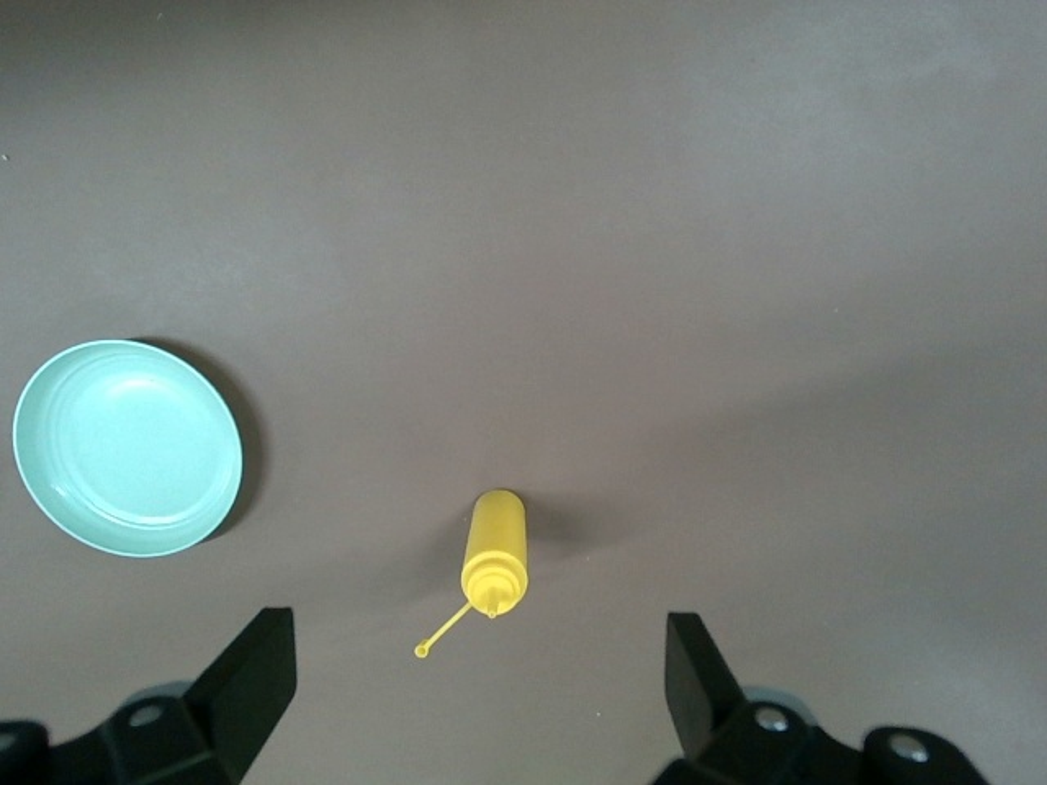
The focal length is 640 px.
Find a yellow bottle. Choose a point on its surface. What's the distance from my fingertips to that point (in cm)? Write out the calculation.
Where the fingertips would meet: at (485, 625), depth ≈ 16.4 cm
Yellow bottle: at (496, 553), depth ≈ 45.2 cm
Ahead = object depth − fingertip depth = 45.2 − 16.4 = 28.8 cm
Right of the fingertips ≈ -1.1 cm
Down from the fingertips ≈ 5.3 cm
Total distance = √(ahead² + right² + down²) = √(28.8² + (-1.1)² + 5.3²) = 29.3 cm
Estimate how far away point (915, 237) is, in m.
0.539
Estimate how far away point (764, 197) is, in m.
0.532
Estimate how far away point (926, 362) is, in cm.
56.1
